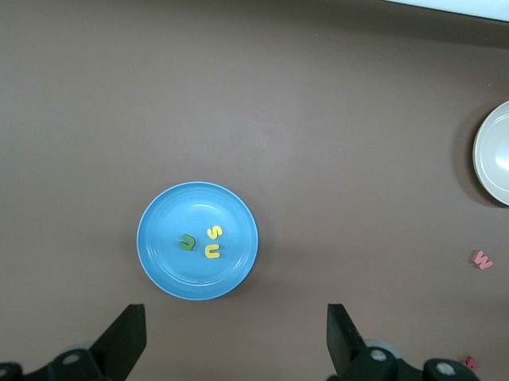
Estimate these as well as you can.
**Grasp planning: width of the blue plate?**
The width of the blue plate is 19.8 centimetres.

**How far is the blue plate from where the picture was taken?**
The distance from the camera to the blue plate is 52.5 centimetres.

